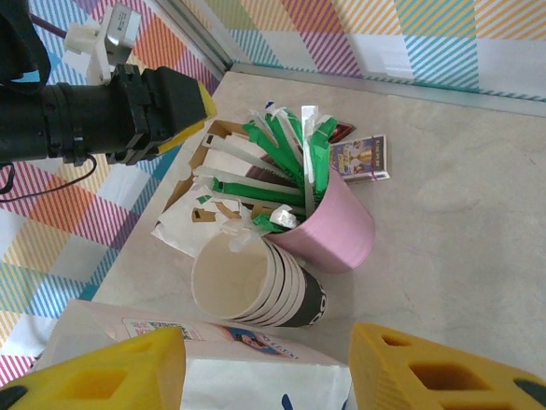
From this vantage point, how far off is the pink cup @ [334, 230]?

38.4 cm

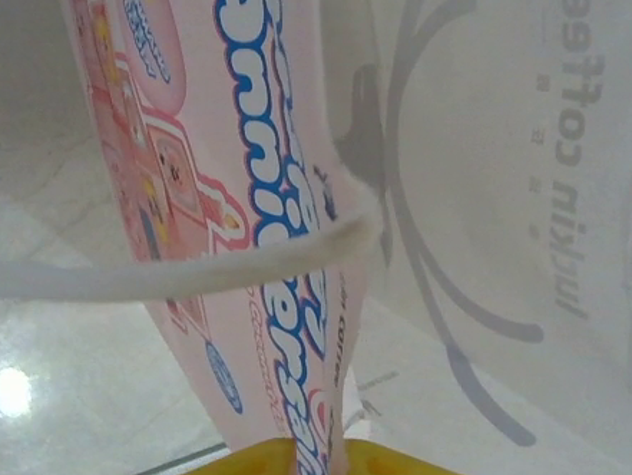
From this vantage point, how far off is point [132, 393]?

37.6 cm

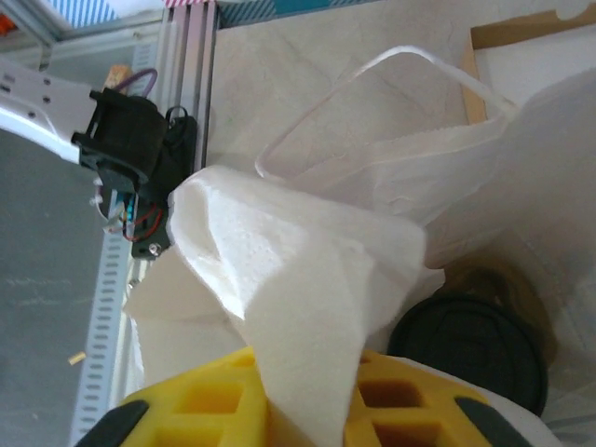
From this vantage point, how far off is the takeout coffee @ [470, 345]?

21.4 cm

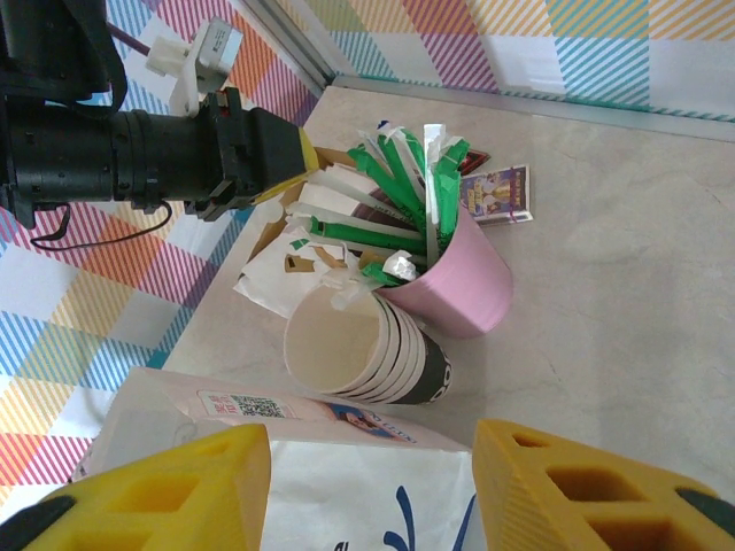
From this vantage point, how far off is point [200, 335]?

69.5 cm

